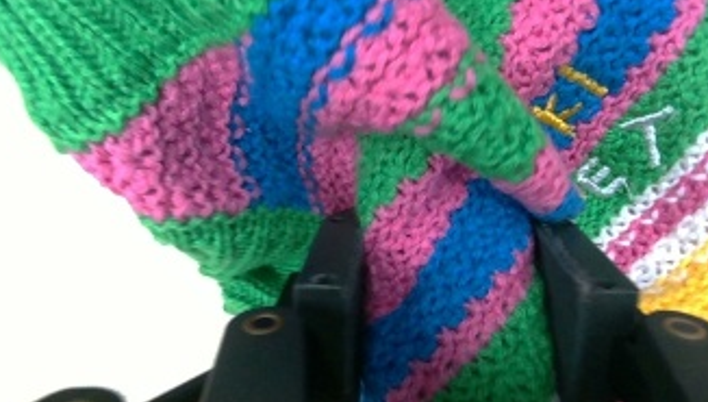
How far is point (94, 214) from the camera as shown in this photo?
5.11 inches

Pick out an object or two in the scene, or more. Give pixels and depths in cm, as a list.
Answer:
- knit [426, 114]: 6.9 cm

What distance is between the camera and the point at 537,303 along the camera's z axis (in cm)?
7.8

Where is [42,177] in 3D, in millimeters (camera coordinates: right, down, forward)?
(-83, -6, 133)

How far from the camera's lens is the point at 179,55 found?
0.248 ft

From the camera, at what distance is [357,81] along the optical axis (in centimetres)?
6.8

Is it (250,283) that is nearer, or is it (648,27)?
(648,27)

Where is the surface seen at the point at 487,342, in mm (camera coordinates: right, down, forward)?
(22, 23, 75)

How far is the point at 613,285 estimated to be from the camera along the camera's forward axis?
6.6cm

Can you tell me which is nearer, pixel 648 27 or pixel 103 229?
pixel 648 27

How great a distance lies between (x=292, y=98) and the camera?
0.07 metres

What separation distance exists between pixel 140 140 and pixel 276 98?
0.02 m

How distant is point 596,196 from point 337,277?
5.1cm

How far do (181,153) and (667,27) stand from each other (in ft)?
0.27

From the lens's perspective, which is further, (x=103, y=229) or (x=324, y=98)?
(x=103, y=229)

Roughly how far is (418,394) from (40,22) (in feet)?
0.26

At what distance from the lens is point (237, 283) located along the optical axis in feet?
0.32

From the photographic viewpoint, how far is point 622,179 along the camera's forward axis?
0.08 meters
